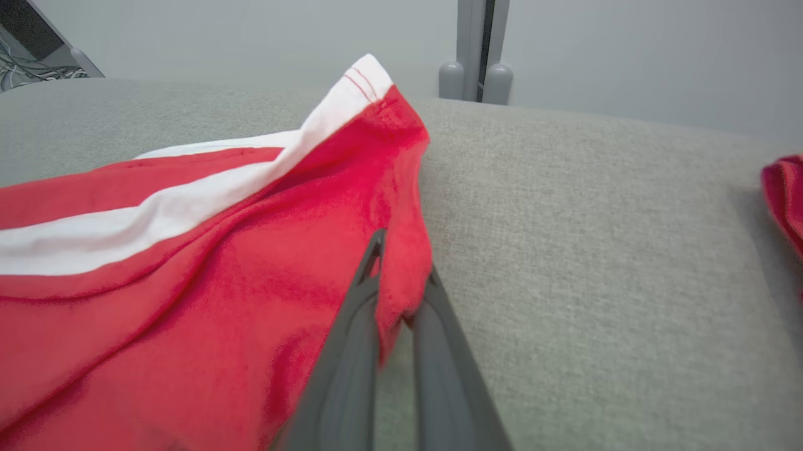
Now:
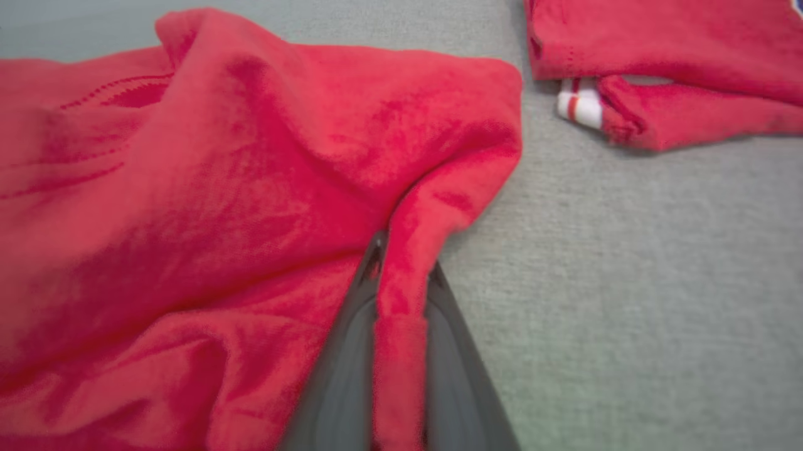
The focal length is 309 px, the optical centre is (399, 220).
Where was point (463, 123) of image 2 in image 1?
out of view
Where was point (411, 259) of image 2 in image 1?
moved
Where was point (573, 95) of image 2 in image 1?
out of view
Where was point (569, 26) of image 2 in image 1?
out of view
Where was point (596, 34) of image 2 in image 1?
out of view
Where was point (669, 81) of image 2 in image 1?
out of view
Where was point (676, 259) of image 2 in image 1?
out of view
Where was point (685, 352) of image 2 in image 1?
out of view
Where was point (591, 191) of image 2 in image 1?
out of view
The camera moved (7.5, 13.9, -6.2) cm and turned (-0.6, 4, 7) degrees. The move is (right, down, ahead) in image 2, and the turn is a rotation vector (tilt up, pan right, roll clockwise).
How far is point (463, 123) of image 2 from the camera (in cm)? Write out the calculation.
Same point in image 1: out of view, so can't triangulate
Estimated depth ≈ 9.2 cm
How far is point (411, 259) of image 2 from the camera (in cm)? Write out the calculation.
Same point in image 1: it moved, so can't triangulate
Estimated depth ≈ 7.7 cm
